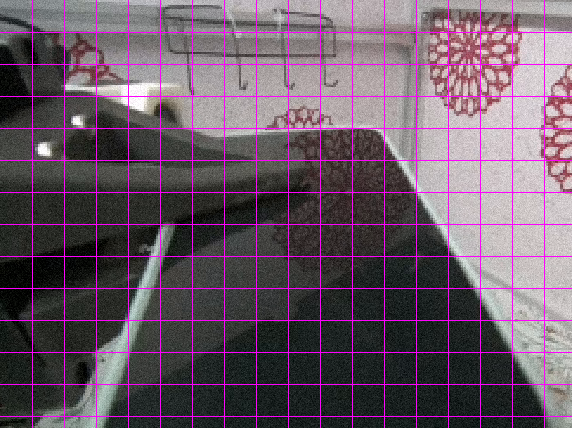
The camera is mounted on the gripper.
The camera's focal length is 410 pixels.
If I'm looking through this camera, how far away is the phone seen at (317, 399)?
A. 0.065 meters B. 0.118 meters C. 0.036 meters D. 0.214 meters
A
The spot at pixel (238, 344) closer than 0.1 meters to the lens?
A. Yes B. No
A
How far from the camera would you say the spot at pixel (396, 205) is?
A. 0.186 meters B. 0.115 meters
B
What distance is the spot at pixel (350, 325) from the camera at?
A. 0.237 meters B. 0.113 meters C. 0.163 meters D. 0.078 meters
D
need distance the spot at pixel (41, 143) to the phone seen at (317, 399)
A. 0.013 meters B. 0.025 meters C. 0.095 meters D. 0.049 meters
C
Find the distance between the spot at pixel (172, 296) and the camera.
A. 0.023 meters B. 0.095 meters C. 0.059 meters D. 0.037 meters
B
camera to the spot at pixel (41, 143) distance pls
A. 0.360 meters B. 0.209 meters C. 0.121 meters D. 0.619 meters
C
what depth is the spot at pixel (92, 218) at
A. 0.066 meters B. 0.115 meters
B
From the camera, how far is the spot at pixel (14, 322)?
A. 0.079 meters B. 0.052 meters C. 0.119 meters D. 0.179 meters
C
